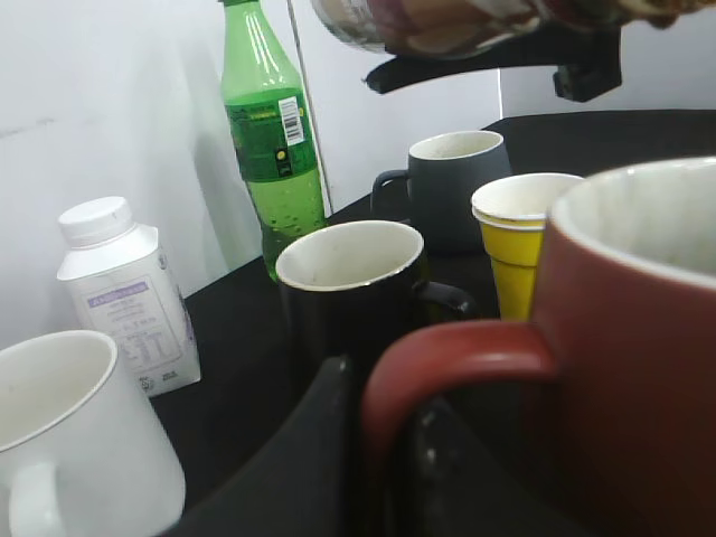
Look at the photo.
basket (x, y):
not in frame
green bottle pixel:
column 270, row 134
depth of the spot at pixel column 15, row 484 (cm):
19.1
